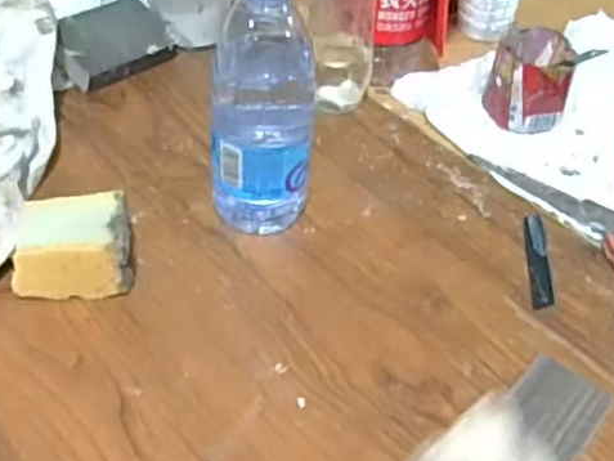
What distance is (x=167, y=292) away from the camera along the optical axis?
0.52m

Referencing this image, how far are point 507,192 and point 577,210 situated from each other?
5.7 cm

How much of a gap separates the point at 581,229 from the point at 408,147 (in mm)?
161

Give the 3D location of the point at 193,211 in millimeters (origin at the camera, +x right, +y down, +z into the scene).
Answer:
(-86, -15, 581)

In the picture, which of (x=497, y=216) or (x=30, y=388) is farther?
(x=497, y=216)

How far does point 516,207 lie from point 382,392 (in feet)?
0.71

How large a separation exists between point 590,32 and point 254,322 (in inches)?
21.73

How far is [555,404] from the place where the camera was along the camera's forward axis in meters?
0.45

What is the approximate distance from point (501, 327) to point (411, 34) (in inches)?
12.90

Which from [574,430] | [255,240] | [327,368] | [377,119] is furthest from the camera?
[377,119]

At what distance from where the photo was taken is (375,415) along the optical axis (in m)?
0.46

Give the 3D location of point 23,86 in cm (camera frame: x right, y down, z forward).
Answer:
(-22.2, -11.3, 60.0)

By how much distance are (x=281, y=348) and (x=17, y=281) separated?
0.17 meters

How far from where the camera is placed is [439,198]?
0.61 m

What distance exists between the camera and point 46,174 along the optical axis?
0.60 m

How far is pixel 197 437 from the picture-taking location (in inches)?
17.29

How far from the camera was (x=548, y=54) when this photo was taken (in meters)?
0.68

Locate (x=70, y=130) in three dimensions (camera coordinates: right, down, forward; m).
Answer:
(-0.202, -0.086, 0.654)

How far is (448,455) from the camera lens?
35.8 centimetres

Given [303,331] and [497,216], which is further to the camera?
[497,216]

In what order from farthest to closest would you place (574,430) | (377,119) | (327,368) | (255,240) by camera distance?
1. (377,119)
2. (255,240)
3. (327,368)
4. (574,430)

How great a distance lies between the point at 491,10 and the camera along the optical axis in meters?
0.77
